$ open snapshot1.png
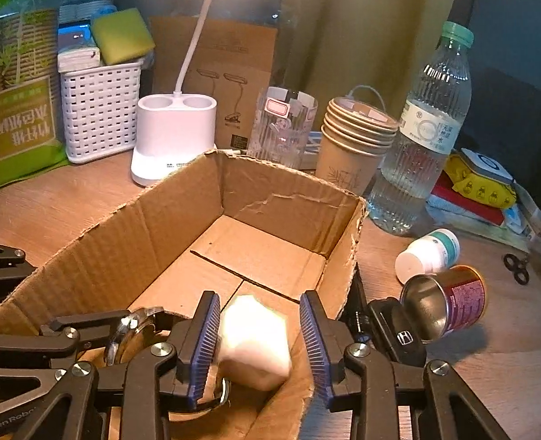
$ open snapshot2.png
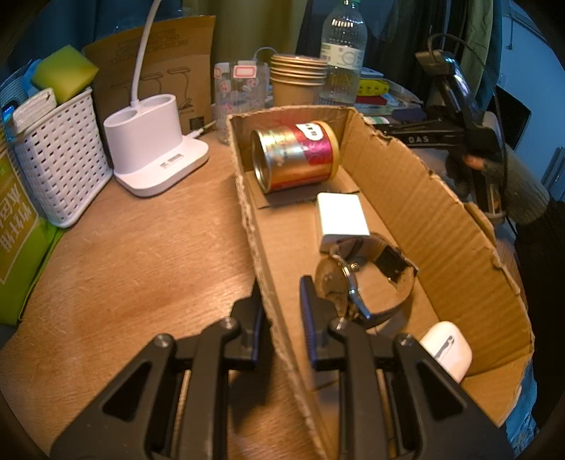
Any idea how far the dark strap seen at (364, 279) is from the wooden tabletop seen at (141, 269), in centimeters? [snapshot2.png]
16.2cm
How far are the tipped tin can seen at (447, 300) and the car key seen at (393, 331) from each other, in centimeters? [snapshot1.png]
4.5cm
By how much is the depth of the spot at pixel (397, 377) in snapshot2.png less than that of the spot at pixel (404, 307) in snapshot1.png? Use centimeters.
14.7cm
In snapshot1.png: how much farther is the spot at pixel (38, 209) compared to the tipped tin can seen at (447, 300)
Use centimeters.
4.8cm
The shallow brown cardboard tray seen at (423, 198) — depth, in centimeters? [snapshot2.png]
13.1cm
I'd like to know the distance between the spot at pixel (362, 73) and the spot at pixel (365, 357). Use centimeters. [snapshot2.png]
47.5cm
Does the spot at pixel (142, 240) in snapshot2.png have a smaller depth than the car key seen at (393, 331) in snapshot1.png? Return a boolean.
true
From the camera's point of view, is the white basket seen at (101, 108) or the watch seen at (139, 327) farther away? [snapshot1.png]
the white basket
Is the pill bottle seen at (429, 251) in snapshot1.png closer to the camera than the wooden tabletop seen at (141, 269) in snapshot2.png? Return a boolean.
false
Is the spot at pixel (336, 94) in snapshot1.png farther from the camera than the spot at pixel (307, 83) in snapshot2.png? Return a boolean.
true
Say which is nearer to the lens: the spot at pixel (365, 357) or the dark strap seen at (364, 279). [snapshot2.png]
the spot at pixel (365, 357)
